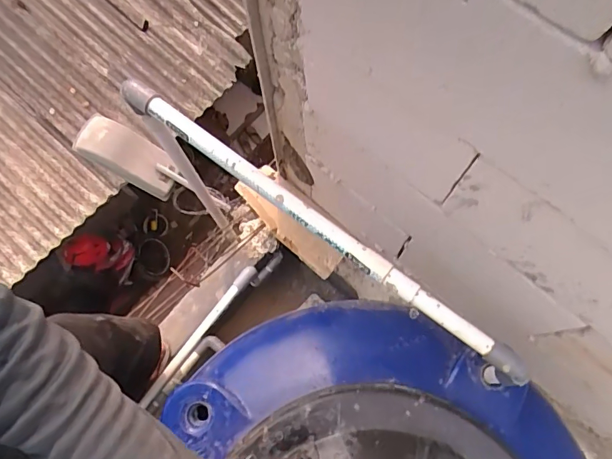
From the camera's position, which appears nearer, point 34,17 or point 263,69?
point 263,69

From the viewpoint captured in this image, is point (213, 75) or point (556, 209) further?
point (213, 75)

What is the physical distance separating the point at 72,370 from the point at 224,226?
35.36 inches

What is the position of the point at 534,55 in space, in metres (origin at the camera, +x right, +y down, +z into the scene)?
(0.198, -0.151, 0.381)

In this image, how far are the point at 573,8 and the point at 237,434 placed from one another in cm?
57.5

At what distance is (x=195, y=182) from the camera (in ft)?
3.218

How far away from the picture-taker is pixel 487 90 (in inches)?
17.52

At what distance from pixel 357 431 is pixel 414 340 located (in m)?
0.159

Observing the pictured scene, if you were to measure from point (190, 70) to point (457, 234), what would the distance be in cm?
200.5

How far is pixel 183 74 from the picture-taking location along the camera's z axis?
7.749 ft

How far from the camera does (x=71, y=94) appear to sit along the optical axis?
2325 mm

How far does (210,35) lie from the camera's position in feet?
8.205

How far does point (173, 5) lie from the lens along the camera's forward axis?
248.1cm

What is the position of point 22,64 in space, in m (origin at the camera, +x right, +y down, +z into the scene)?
(-1.448, -0.842, 2.349)

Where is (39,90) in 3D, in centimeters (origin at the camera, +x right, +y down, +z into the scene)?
(-134.4, -69.8, 231.5)

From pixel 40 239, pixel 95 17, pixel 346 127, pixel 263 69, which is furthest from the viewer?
pixel 95 17

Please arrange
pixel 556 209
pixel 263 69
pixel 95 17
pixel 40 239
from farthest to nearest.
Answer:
pixel 95 17 > pixel 40 239 > pixel 263 69 > pixel 556 209

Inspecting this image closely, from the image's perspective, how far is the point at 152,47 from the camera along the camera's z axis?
243.3 centimetres

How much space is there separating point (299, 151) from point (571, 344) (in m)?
0.662

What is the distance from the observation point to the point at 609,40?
33.0 centimetres

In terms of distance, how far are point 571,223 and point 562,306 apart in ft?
0.779

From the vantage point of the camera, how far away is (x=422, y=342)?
623 mm
